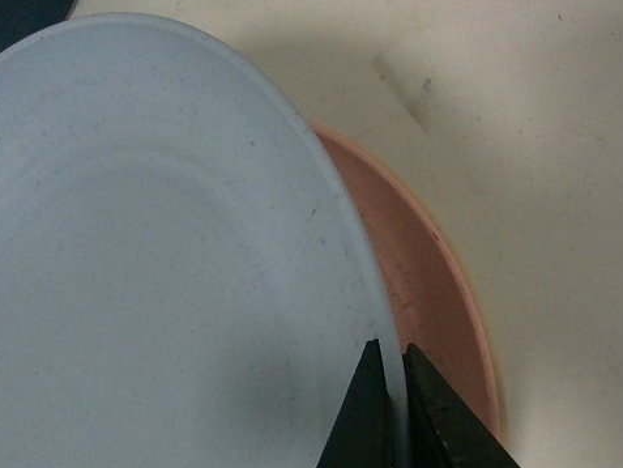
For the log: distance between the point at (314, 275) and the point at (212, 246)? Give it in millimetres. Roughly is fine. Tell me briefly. Straight line: 33 millimeters.
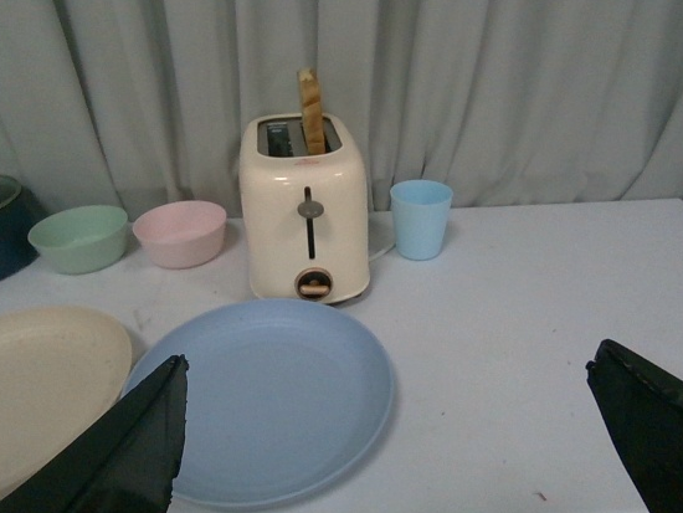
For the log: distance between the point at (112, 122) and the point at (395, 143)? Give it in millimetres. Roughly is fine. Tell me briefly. Straight line: 378 millimeters.
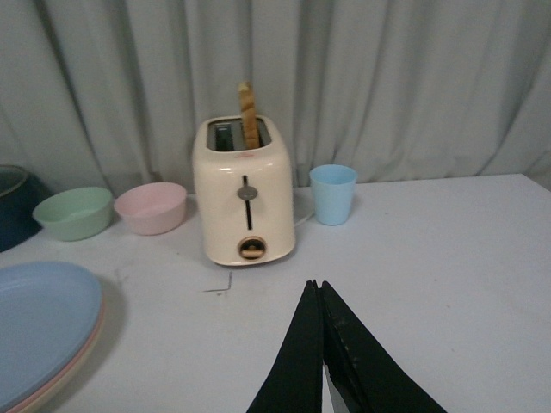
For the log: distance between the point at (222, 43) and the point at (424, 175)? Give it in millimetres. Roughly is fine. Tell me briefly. Straight line: 475 millimeters.
